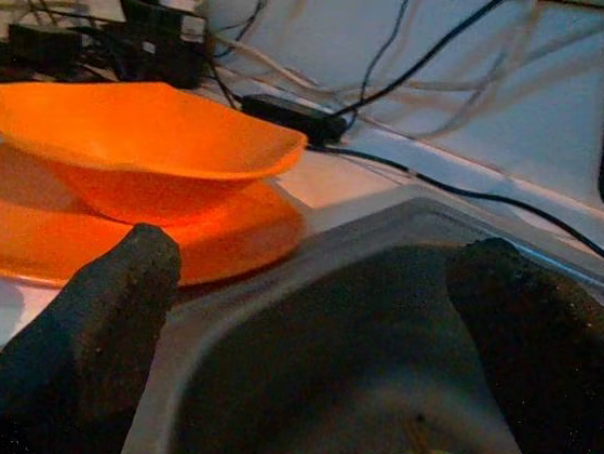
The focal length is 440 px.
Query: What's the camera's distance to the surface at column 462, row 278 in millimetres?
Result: around 95 millimeters
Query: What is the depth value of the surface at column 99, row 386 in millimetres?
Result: around 63 millimeters
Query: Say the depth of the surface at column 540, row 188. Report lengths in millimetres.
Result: around 429 millimeters
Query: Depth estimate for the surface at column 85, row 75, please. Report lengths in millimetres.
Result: around 476 millimeters
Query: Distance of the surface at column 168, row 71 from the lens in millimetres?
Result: around 604 millimeters
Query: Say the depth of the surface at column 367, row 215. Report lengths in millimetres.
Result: around 365 millimeters
